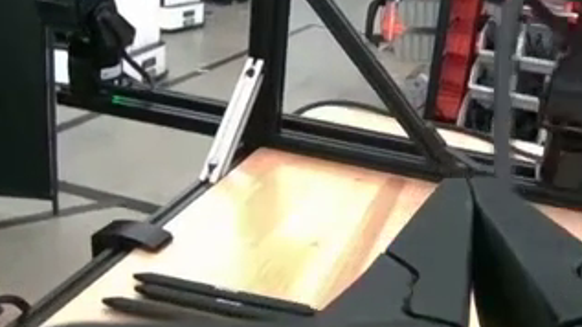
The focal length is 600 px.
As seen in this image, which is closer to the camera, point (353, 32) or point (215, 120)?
point (353, 32)

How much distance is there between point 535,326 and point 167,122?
730mm

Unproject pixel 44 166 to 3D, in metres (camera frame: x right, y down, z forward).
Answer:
(-0.785, -0.001, 2.134)

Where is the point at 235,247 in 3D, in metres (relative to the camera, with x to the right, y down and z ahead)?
(-0.043, 0.069, 0.531)

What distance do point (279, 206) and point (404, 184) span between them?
0.146 metres

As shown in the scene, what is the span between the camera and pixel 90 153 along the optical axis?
259.4 centimetres

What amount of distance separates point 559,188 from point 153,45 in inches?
126.74

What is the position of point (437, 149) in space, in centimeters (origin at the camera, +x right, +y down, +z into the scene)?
(16.7, -1.5, 65.6)

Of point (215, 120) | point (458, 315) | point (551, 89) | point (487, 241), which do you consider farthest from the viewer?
point (215, 120)

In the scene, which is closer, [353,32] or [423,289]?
[423,289]

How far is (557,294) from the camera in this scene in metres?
0.060

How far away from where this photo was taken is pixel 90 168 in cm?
247.3

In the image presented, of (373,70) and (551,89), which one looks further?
(373,70)

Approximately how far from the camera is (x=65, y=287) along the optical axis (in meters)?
0.477

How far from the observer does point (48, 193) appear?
217.2 cm

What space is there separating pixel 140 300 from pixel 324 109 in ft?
1.410

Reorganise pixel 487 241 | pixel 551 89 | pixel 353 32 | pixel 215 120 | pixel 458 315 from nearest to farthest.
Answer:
pixel 458 315
pixel 487 241
pixel 551 89
pixel 353 32
pixel 215 120

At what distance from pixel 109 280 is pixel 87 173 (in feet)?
6.667

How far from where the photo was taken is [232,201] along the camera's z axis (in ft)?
1.981

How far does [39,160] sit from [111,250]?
1741mm

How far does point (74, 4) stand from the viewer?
0.696 metres

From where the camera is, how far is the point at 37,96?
80.28 inches

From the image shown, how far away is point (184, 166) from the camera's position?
253.0 cm
